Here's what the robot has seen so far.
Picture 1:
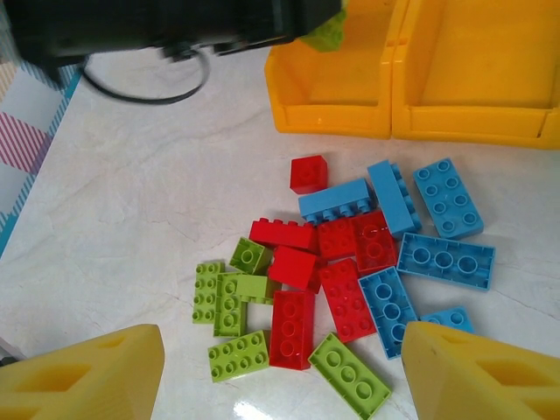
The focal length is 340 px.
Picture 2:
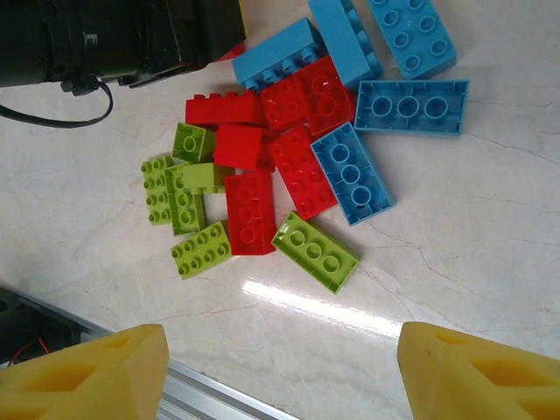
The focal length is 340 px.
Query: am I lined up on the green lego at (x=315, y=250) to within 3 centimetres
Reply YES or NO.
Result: NO
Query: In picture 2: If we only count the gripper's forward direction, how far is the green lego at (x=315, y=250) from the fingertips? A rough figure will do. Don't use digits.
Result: Fifteen centimetres
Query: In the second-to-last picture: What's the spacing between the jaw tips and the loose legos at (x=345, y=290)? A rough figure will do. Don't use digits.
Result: Twenty-one centimetres
